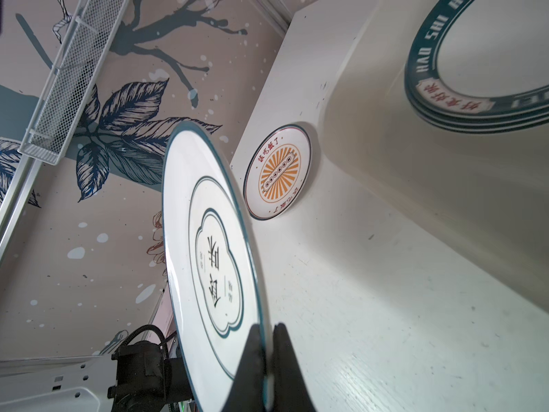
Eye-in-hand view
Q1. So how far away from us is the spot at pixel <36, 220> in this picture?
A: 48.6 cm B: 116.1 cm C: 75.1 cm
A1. A

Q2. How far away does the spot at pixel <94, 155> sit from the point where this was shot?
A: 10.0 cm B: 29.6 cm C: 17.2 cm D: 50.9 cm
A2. D

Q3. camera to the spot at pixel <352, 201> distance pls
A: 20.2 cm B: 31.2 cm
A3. B

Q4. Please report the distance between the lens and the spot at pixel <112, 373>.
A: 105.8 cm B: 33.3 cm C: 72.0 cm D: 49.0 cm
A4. B

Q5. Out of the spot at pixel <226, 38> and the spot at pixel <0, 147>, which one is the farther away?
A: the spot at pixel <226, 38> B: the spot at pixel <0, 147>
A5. A

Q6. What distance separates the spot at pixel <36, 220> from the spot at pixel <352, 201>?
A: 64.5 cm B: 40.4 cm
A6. A

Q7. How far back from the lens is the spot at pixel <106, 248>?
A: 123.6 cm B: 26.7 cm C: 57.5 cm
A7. C

